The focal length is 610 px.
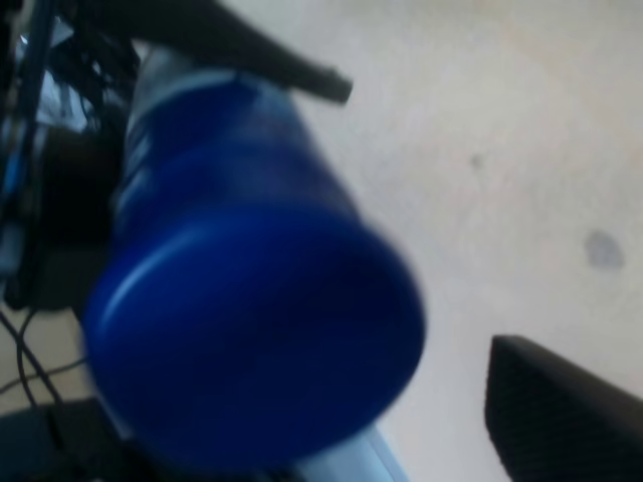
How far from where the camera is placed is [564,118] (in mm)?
383

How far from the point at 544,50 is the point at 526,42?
1.3 centimetres

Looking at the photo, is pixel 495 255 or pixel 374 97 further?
pixel 374 97

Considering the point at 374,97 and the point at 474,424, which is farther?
the point at 374,97

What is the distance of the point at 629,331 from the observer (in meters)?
0.355

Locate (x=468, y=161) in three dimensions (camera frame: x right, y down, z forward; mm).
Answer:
(95, -62, 416)

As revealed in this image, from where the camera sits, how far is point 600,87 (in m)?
0.373

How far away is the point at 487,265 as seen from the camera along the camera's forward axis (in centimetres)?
40.4

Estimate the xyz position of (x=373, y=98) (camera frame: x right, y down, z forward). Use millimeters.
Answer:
(34, -115, 460)

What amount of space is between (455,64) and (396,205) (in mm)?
104

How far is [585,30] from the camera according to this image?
380 millimetres

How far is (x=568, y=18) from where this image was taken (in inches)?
15.20

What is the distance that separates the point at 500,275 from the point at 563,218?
52mm

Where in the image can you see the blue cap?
(252, 312)

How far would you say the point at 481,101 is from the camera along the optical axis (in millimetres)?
413

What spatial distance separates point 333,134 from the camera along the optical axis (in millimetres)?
478

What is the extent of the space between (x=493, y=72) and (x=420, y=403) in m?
0.227

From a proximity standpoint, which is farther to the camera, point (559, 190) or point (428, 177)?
point (428, 177)
